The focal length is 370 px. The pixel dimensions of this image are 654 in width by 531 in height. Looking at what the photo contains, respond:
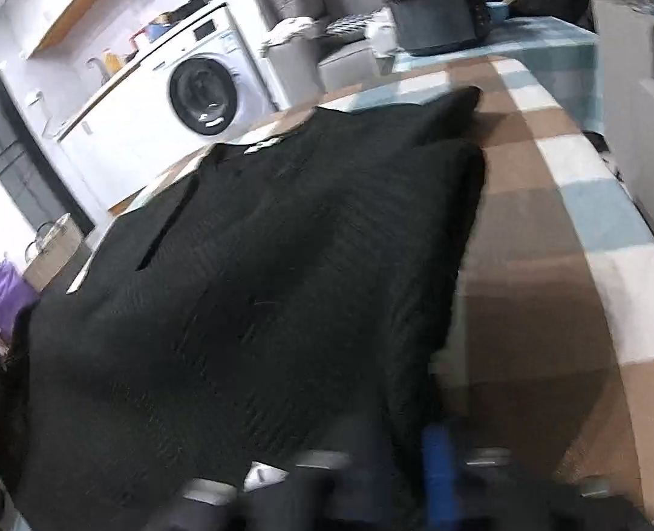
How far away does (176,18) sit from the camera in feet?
6.181

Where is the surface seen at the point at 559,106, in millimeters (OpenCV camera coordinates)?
(201, -151, 262)

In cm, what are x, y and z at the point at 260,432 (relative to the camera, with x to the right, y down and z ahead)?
(-3.1, 7.2, 14.8)

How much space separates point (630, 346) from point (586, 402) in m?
0.032

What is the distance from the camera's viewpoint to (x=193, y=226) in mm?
374

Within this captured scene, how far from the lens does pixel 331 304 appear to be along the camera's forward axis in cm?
16.1

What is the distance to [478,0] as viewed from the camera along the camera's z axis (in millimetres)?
854

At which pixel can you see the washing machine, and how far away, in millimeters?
(201, 91), 2056 millimeters

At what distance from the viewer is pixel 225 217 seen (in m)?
0.348

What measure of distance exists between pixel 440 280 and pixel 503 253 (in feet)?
0.263

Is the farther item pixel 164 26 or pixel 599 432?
pixel 164 26

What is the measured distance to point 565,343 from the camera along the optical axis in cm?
12.6

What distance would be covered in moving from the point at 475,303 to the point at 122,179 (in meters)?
3.270

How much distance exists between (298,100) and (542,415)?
191.9 cm

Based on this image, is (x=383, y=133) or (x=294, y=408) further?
(x=383, y=133)

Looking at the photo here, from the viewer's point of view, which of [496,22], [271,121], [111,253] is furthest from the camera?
[496,22]

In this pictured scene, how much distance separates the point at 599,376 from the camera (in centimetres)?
10.9

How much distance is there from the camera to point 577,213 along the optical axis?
170mm
